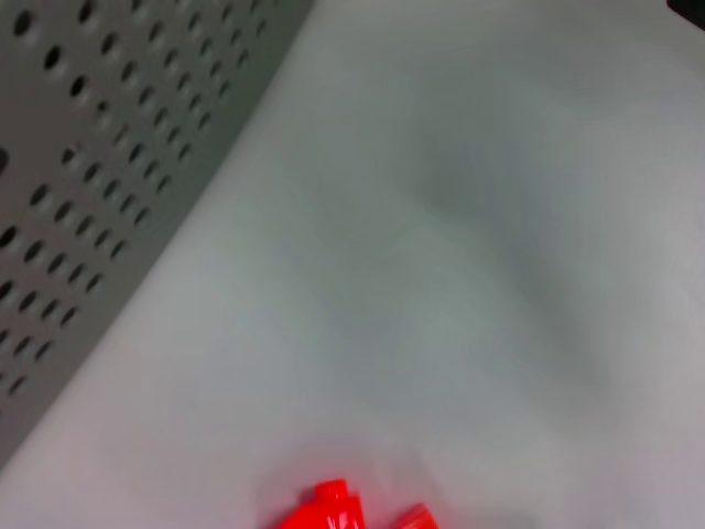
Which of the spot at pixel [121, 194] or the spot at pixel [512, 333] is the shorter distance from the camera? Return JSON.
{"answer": "spot at pixel [121, 194]"}

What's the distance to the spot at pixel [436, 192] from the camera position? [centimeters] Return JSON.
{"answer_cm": 22}

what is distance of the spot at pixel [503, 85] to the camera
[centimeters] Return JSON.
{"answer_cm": 22}

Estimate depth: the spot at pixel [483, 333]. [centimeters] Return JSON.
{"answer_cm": 21}

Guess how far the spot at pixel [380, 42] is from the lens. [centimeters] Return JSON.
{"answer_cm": 23}

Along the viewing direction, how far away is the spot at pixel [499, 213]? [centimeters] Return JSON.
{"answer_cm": 21}

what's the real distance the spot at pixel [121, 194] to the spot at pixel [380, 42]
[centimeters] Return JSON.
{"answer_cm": 11}

